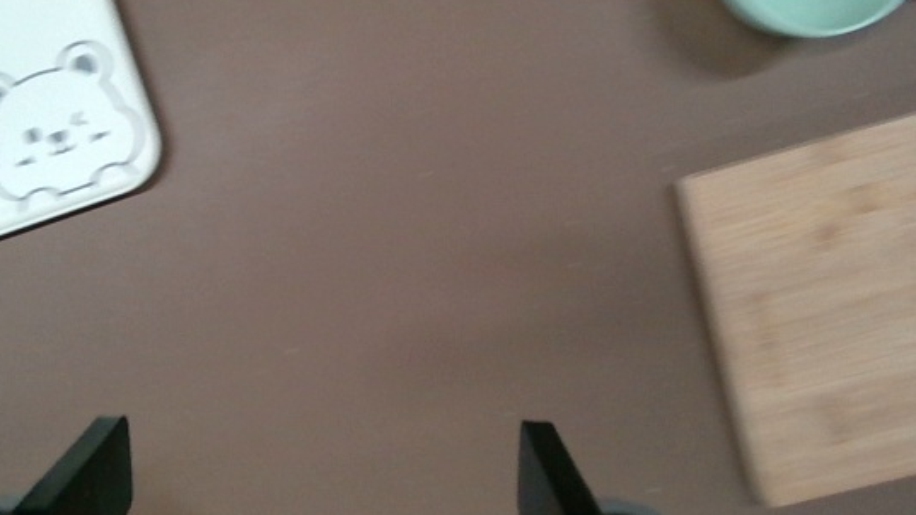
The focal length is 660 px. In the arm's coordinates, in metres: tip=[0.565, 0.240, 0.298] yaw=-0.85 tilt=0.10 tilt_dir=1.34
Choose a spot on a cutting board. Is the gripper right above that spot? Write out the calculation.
Cutting board: at (804, 229)
Where the gripper would land: (380, 266)
Error right in the image ≈ 0.286 m
Error up in the image ≈ 0.024 m
Image right, in the arm's axes = (cos(yaw), sin(yaw)) = (cos(-0.85), sin(-0.85)) = (0.660, -0.751)
Image up, in the arm's axes = (-sin(yaw), cos(yaw)) = (0.751, 0.660)
Move = error right · image right + error up · image up = 0.286 · (0.660, -0.751) + 0.024 · (0.751, 0.660) = (0.207, -0.199) m
New position = tip + move = (0.565, 0.240) + (0.207, -0.199) = (0.772, 0.041) m
Length of the move = √(0.207² + (-0.199)²) = 0.287 m
Lined up (within 0.02 m)? 0.287 ≥ 0.02, so no
